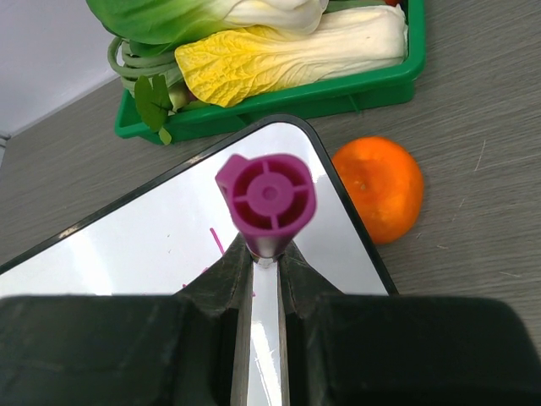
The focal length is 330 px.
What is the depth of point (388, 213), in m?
0.238
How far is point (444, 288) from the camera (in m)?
0.250
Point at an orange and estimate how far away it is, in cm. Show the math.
Location: (380, 173)
Endpoints: (362, 138), (409, 230)
Span in pixels = √((409 − 362)² + (230 − 138)²) = 103 px
Physical span ≈ 7.9 cm
Depth = focal length × physical span / span in pixels = 330 × 7.9 / 103 = 25.3 cm
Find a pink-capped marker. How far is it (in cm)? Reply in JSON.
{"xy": [267, 190], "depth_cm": 5.8}
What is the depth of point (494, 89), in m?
0.276
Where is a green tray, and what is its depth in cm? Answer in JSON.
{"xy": [387, 86], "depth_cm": 28.2}
